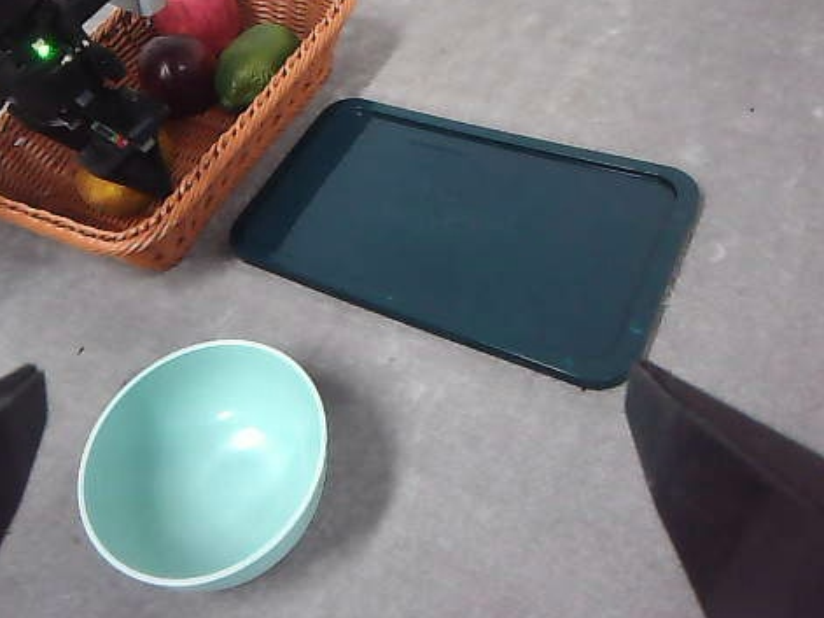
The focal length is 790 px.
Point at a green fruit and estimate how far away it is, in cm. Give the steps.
Location: (256, 62)
Endpoints: (218, 99), (281, 25)
Size in the image = √((281 - 218)² + (99 - 25)²) = 97 px
Physical size ≈ 7.5 cm
Depth = focal length × physical size / size in the image = 790 × 7.5 / 97 = 61.1 cm
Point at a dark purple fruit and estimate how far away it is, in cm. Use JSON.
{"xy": [175, 69], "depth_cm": 57.5}
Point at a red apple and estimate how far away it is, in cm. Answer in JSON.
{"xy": [200, 4], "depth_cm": 60.9}
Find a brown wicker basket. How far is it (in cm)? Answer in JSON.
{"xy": [221, 158], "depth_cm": 49.9}
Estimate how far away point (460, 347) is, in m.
0.441
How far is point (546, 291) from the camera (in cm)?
44.9
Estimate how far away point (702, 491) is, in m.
0.101
